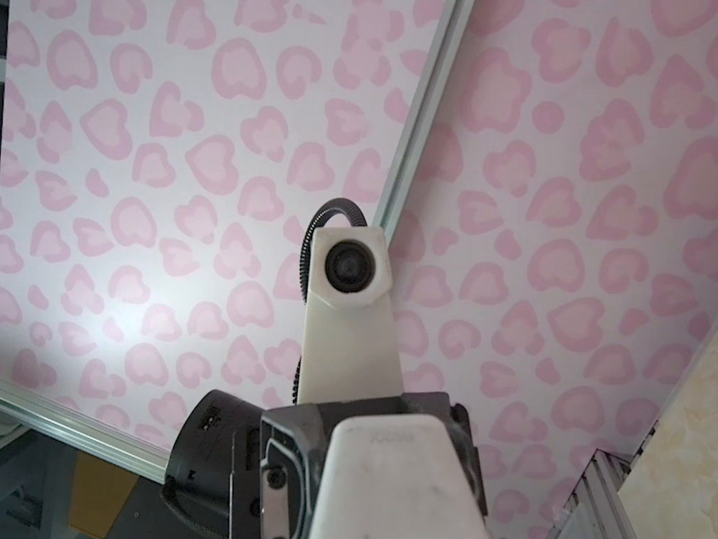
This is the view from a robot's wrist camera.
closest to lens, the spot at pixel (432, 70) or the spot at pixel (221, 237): the spot at pixel (432, 70)
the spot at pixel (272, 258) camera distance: 683 mm
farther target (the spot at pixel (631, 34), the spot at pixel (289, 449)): the spot at pixel (631, 34)
